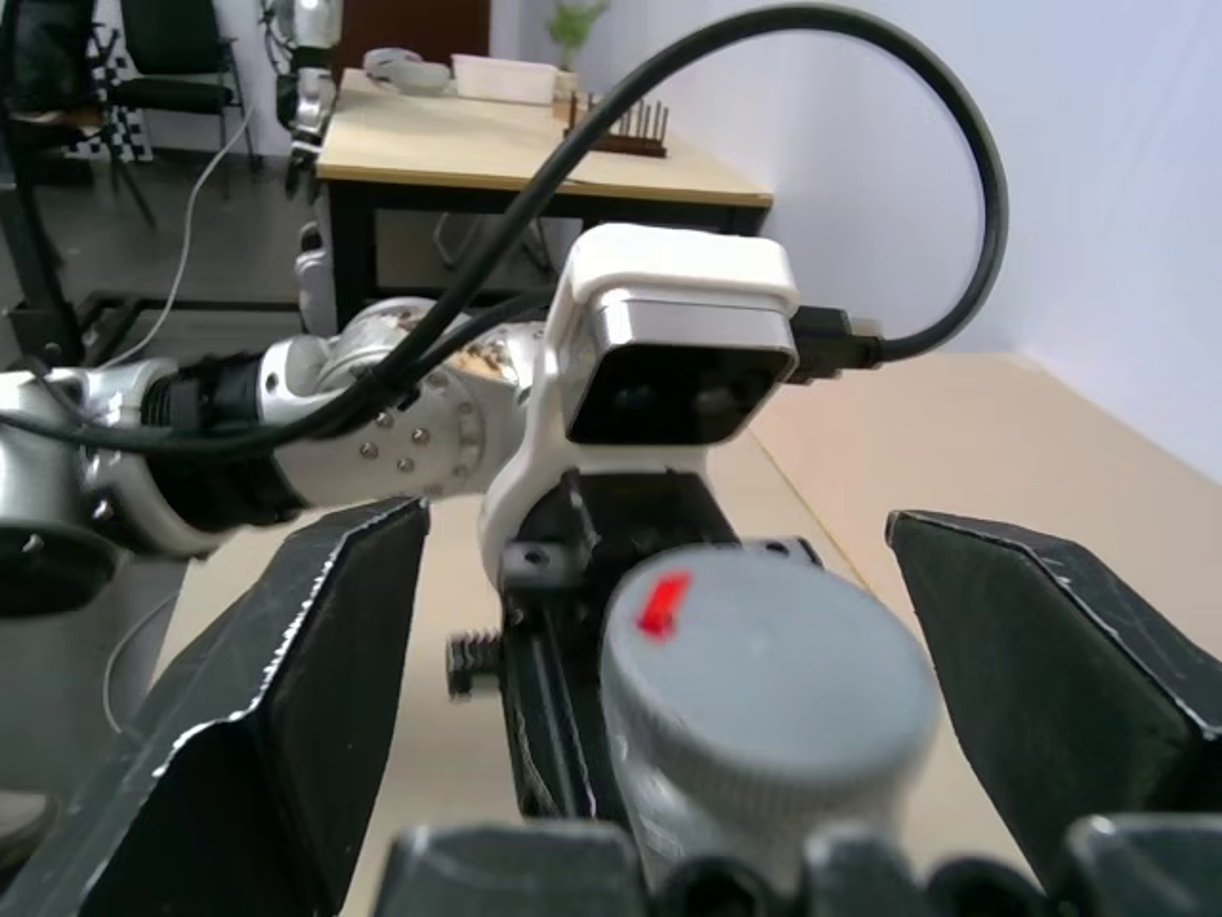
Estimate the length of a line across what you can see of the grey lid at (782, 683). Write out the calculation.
True size ≈ 4.5 cm
Edges: (604, 643), (934, 717)
Apparent size = √((934 − 604)² + (717 − 643)²) = 338 px
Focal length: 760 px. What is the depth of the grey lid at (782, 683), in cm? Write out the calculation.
Distance = focal length × true size ÷ apparent size = 760 × 4.5 ÷ 338 = 10.1 cm
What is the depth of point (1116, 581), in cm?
7.2
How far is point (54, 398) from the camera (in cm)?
24.4
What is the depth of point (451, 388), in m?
0.23
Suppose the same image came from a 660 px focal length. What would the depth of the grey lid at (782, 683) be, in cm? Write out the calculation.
Distance = focal length × true size ÷ apparent size = 660 × 4.5 ÷ 338 = 8.8 cm
